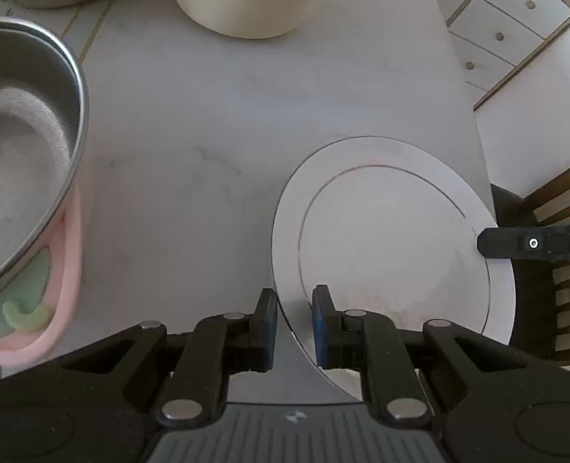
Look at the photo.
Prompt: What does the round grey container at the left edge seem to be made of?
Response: Shiny metal

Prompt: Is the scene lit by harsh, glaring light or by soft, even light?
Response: The scene is lit by soft, fairly even light.

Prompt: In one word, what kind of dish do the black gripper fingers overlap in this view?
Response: Plate

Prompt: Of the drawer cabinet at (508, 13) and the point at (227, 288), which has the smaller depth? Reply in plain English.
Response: It's the point at (227, 288).

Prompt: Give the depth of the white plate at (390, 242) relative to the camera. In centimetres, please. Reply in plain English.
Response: Looks like 19.1 cm.

